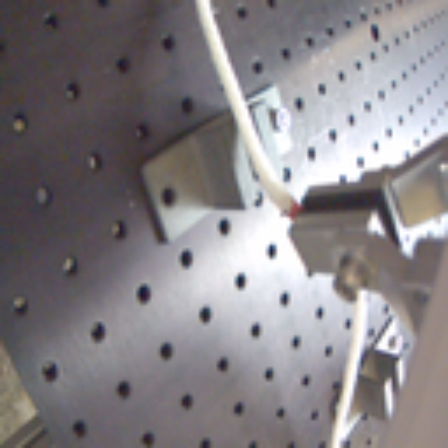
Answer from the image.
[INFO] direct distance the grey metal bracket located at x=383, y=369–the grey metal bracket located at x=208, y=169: 0.20 m.
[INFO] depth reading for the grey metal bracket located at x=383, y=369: 0.27 m.
